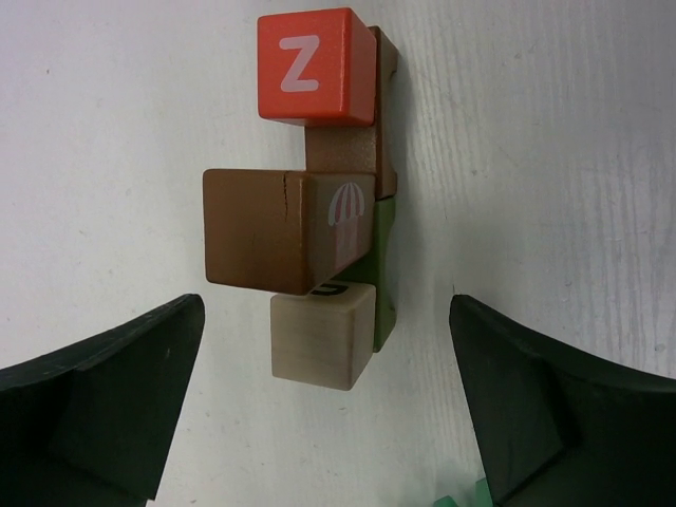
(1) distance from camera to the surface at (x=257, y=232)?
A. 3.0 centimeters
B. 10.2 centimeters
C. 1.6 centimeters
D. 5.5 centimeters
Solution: B.
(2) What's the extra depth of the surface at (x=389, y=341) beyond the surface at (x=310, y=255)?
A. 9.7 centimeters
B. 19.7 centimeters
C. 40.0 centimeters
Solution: A.
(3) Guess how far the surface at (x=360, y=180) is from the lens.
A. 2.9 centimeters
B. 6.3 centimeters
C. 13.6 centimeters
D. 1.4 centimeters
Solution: C.
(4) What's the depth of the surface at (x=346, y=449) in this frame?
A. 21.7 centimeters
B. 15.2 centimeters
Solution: A.
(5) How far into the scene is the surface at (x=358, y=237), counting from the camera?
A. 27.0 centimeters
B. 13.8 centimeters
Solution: B.
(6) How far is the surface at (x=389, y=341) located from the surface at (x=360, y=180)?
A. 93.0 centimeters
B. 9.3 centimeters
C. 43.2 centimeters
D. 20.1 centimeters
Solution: B.
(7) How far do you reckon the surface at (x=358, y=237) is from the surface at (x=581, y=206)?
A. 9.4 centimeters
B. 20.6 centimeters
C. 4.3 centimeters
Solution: A.
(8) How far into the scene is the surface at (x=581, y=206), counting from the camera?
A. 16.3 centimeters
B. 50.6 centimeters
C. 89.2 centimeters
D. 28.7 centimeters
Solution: A.
